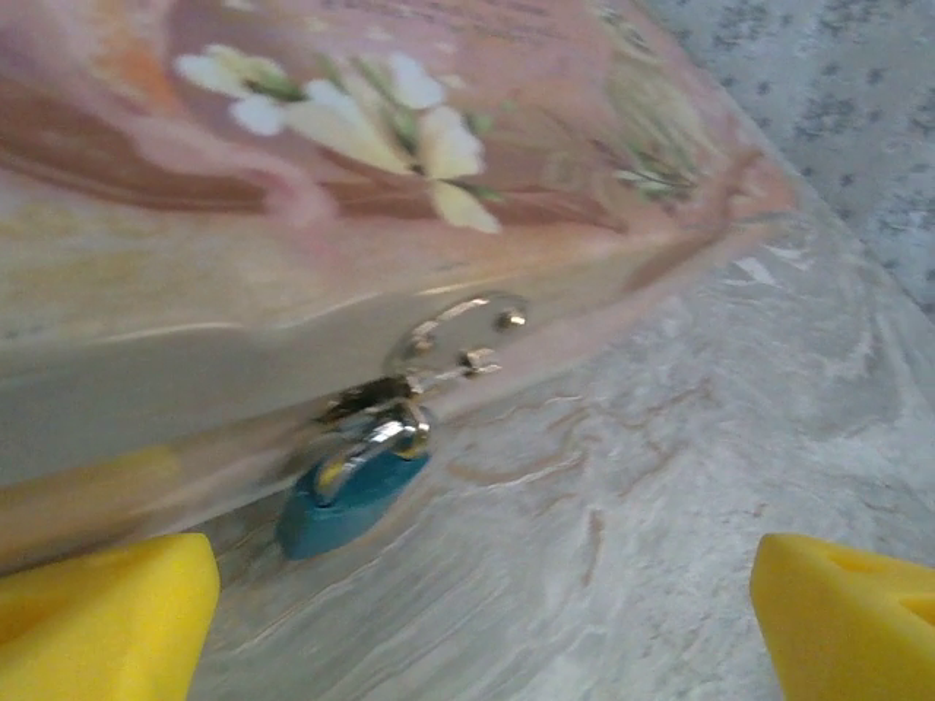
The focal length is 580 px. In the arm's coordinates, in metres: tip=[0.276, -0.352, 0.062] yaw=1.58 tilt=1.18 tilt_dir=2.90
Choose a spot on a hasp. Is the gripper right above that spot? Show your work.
Hasp: at (446, 339)
Spot straight below the gripper: (374, 622)
Gap right in the picture ≈ -0.021 m, ignoring height (the point only appears right of the landing spot because of the viewpoint)
Gap up in the picture ≈ 0.023 m
Picture right, in the arm's axes = (cos(yaw), sin(yaw)) = (cos(1.58), sin(1.58)) = (-0.009, 1.000)
Picture up, in the arm's axes = (-sin(yaw), cos(yaw)) = (-1.000, -0.009)
Move = gap right × picture right + gap up × picture up = -0.021 × (-0.009, 1.000) + 0.023 × (-1.000, -0.009) = (-0.023, -0.021) m
New position = tip + move = (0.276, -0.352) + (-0.023, -0.021) = (0.253, -0.373) m
Length of the move = √((-0.023)² + (-0.021)²) = 0.031 m
Lined up (within 0.02 m)? 0.031 ≥ 0.02, so no
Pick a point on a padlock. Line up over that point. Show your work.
Padlock: at (348, 495)
Spot straight below the gripper: (374, 622)
Gap right in the picture ≈ -0.021 m
Gap up in the picture ≈ 0.012 m
Picture right, in the arm's axes = (cos(yaw), sin(yaw)) = (cos(1.58), sin(1.58)) = (-0.009, 1.000)
Picture up, in the arm's axes = (-sin(yaw), cos(yaw)) = (-1.000, -0.009)
Move = gap right × picture right + gap up × picture up = -0.021 × (-0.009, 1.000) + 0.012 × (-1.000, -0.009) = (-0.012, -0.021) m
New position = tip + move = (0.276, -0.352) + (-0.012, -0.021) = (0.264, -0.373) m
Length of the move = √((-0.012)² + (-0.021)²) = 0.024 m
Already lined up (within 0.02 m)? 0.024 ≥ 0.02, so no
